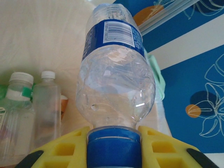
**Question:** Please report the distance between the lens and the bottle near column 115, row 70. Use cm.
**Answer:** 9.1 cm

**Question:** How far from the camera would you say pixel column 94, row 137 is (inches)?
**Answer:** 2.8 in

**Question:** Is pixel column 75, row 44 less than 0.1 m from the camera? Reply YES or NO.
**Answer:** NO

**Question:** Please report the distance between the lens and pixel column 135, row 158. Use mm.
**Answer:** 67 mm

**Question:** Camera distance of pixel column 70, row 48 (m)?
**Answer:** 0.279 m

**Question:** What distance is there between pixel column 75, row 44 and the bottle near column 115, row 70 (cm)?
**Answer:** 20.6 cm

